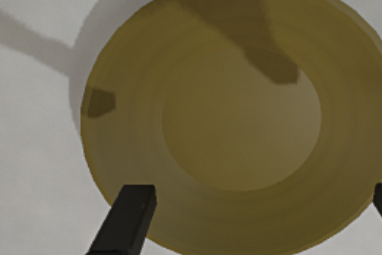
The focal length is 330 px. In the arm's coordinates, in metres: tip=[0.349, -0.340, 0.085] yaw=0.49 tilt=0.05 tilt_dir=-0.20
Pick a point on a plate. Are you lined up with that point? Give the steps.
Plate: at (245, 116)
Spot straight below the gripper: (250, 119)
Offset right in the image: about -0.003 m
Offset up in the image: about 0.001 m
Image right, in the arm's axes = (cos(yaw), sin(yaw)) = (cos(0.49), sin(0.49)) = (0.882, 0.471)
Image up, in the arm's axes = (-sin(yaw), cos(yaw)) = (-0.471, 0.882)
Move = offset right * image right + offset up * image up = -0.003 * (0.882, 0.471) + 0.001 * (-0.471, 0.882) = (-0.003, -0.001) m
New position = tip + move = (0.349, -0.340) + (-0.003, -0.001) = (0.346, -0.341) m
Distance to move = sqrt((-0.003)^2 + (-0.001)^2) = 0.003 m
Lined up (within 0.02 m)? 0.003 < 0.02, so yes
